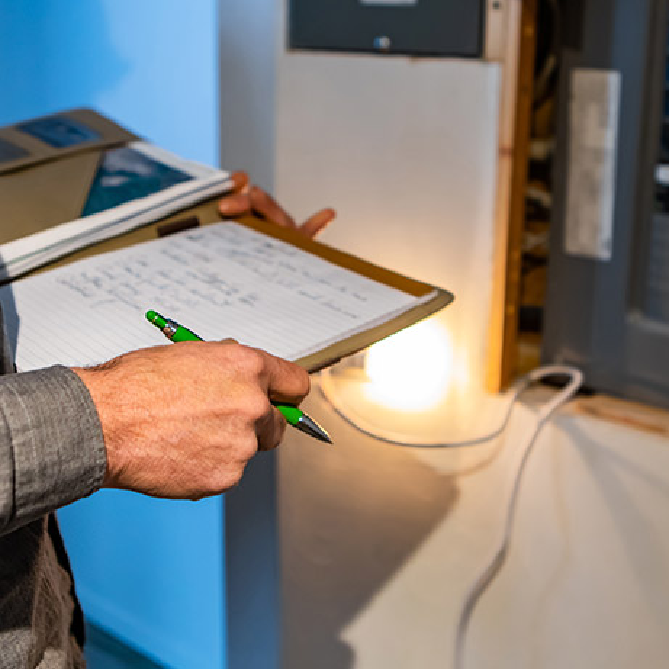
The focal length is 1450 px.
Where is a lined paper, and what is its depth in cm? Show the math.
Position in the image: (195, 298)
Edge pixels: (6, 309), (424, 298)
Span in pixels = sqrt((424 - 6)^2 + (309 - 298)^2) = 418 px
Real span ≈ 28.4 cm
Depth = focal length * real span / span in pixels = 1450 * 28.4 / 418 = 98.5 cm
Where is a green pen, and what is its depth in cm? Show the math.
Position in the image: (283, 408)
Edge pixels: (148, 311), (330, 441)
Span in pixels = sqrt((330 - 148)^2 + (441 - 311)^2) = 224 px
Real span ≈ 13.8 cm
Depth = focal length * real span / span in pixels = 1450 * 13.8 / 224 = 89.3 cm
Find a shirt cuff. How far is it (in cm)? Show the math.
Position in the image: (50, 440)
Edge pixels: (41, 370), (58, 507)
Span in pixels = sqrt((58 - 41)^2 + (507 - 370)^2) = 138 px
Real span ≈ 7.4 cm
Depth = focal length * real span / span in pixels = 1450 * 7.4 / 138 = 77.8 cm
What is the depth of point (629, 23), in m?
1.261
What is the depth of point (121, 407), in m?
0.805
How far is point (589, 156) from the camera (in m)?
1.316
